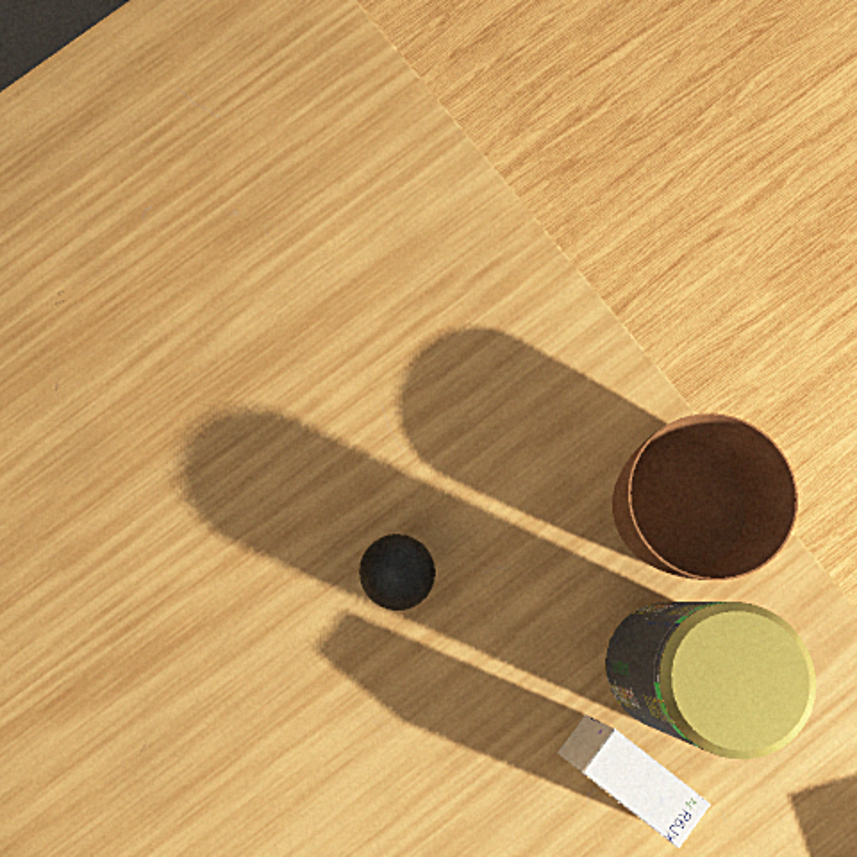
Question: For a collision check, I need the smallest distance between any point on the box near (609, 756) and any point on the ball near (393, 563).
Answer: 10.3 cm

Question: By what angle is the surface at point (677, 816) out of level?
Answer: 0 degrees

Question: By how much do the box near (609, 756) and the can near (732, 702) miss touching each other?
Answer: 1.4 cm

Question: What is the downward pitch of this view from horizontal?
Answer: 81 degrees

